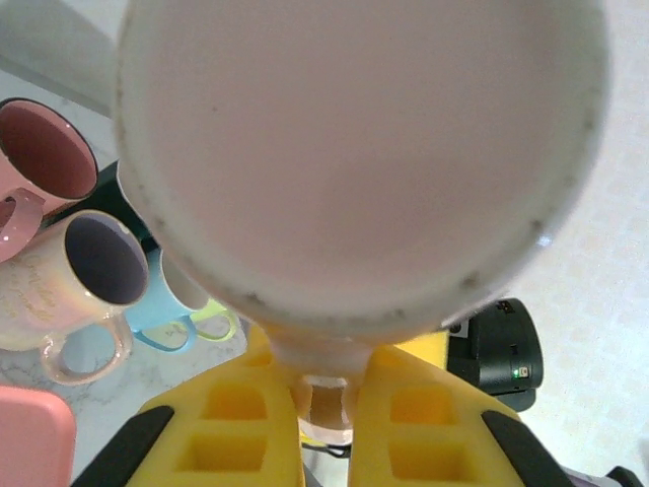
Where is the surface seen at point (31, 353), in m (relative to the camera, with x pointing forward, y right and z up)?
(0.352, -0.261, -0.100)

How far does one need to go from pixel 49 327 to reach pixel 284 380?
32.2cm

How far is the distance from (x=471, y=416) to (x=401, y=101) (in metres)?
0.050

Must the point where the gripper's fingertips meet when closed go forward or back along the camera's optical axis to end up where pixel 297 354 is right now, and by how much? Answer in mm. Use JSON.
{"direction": "back", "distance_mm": 26}

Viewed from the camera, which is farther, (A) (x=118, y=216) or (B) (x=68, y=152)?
(A) (x=118, y=216)

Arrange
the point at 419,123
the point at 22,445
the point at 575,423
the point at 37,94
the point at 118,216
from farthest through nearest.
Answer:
the point at 575,423
the point at 37,94
the point at 118,216
the point at 22,445
the point at 419,123

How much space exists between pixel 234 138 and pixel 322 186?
0.053 feet

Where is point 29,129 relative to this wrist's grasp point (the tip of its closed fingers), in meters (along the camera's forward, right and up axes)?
(0.227, -0.241, 0.122)

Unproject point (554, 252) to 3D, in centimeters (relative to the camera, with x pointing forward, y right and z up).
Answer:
(64.2, 37.6, -1.7)

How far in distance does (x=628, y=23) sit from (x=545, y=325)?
48.8 cm

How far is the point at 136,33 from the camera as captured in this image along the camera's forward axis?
0.220ft

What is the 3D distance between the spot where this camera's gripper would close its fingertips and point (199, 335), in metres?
0.534

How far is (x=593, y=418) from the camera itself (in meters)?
0.635

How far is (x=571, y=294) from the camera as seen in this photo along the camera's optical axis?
63.8 cm

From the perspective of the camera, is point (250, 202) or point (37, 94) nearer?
point (250, 202)

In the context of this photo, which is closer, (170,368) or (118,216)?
(118,216)

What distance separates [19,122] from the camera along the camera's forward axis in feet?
1.023

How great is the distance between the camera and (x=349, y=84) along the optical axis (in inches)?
2.44

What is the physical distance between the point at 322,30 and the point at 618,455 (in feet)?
2.711

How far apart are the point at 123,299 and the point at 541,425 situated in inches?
26.40

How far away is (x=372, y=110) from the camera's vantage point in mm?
61

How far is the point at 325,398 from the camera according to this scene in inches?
2.86

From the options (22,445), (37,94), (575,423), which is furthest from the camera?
(575,423)

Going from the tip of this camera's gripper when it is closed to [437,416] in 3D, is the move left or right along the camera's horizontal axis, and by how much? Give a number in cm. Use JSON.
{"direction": "right", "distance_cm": 1.7}

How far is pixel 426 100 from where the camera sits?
6.1cm

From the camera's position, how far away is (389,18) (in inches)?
2.45

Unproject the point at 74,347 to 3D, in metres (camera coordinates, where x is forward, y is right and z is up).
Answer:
(0.392, -0.248, -0.105)
